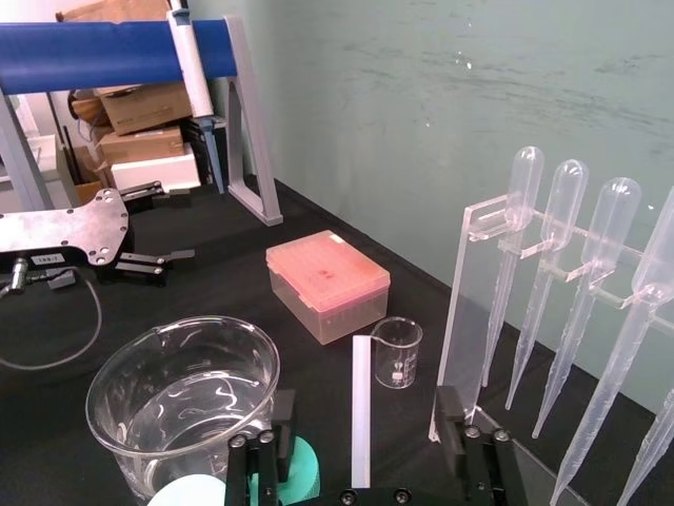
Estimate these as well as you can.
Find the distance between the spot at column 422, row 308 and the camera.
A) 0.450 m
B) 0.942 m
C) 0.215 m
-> A)
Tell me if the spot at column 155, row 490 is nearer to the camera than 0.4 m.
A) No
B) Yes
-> B)
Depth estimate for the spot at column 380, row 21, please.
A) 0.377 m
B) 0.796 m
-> B)
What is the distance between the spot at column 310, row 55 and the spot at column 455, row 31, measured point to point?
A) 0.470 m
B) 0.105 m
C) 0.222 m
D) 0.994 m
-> A)
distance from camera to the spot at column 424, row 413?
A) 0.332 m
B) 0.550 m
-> A)
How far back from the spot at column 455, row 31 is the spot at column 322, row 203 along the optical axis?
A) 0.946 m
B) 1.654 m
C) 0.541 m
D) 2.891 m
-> C)
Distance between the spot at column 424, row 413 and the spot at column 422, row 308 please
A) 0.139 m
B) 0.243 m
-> A)
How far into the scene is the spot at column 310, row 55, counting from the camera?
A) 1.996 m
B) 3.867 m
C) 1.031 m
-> C)
